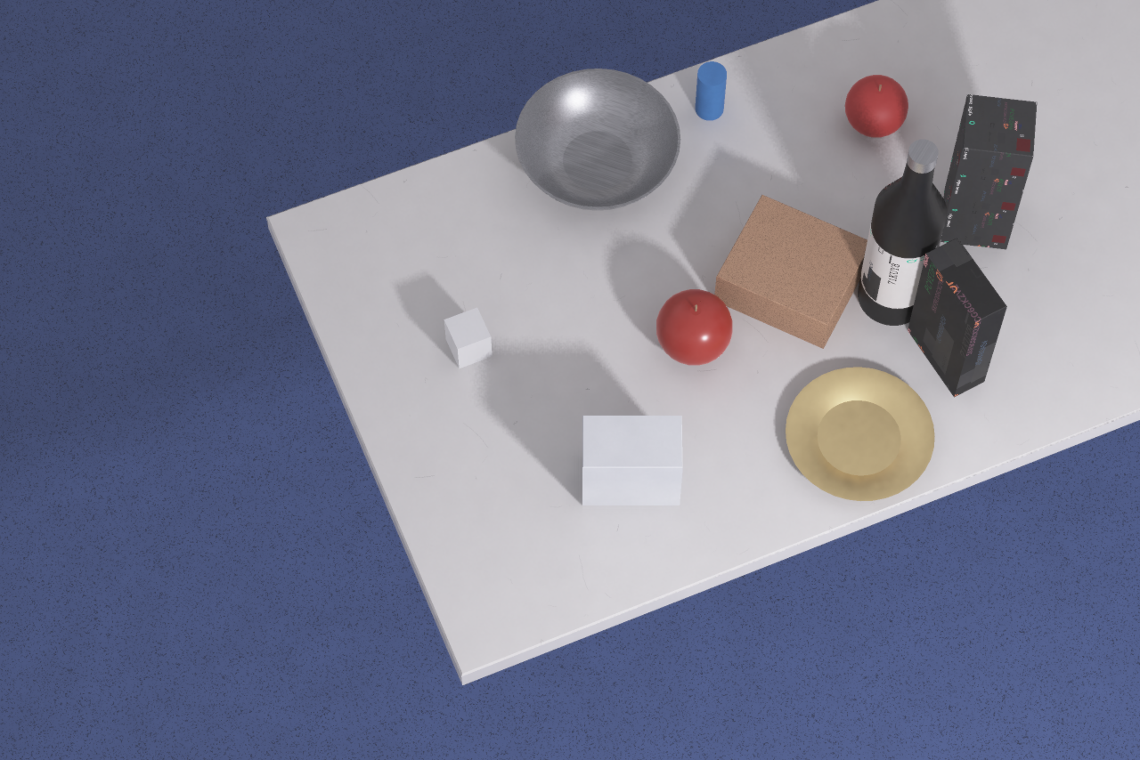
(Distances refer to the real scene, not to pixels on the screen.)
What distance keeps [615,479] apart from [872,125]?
21.16 inches

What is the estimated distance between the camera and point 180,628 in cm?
347.8

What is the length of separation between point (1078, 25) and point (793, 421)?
631mm

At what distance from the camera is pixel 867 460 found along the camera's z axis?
112.31 inches

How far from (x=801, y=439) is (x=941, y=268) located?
0.801 feet

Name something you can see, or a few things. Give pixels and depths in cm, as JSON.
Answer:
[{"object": "box", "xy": [631, 460], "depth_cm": 275.1}]

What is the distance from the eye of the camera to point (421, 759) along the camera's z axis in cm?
339.6

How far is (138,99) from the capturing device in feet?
12.632

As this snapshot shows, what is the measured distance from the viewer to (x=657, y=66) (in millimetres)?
3874

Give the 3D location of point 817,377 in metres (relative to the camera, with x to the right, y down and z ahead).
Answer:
(0.268, -0.002, 2.886)

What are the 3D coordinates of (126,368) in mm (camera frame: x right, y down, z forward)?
(-608, -15, 3651)

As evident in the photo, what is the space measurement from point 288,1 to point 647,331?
1.226 meters

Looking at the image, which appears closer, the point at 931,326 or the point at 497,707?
the point at 931,326

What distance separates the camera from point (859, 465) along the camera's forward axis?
9.350 feet

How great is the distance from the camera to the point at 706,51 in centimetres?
388.6

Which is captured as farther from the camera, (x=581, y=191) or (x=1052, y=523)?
(x=1052, y=523)

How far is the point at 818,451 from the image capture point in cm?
285.6

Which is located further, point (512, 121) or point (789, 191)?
point (512, 121)
